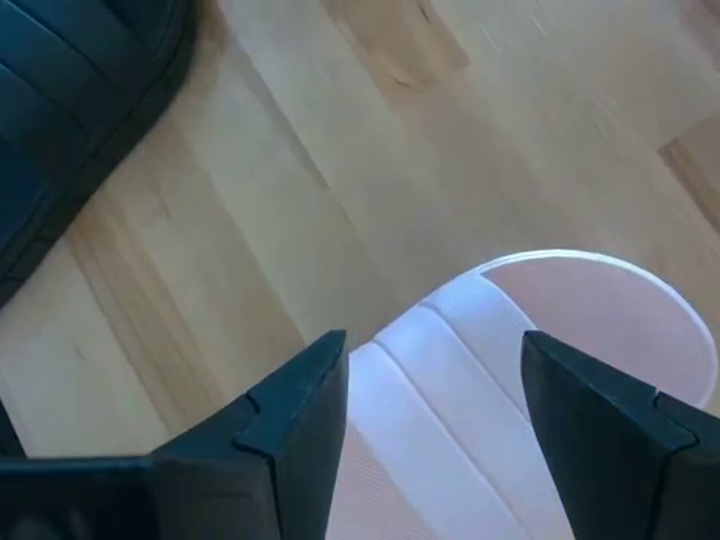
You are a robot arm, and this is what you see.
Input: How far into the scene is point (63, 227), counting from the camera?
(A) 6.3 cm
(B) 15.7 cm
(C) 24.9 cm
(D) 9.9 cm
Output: (C) 24.9 cm
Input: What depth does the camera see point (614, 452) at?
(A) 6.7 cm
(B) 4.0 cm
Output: (A) 6.7 cm
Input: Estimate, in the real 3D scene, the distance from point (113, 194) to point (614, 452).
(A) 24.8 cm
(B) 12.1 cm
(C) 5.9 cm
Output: (A) 24.8 cm
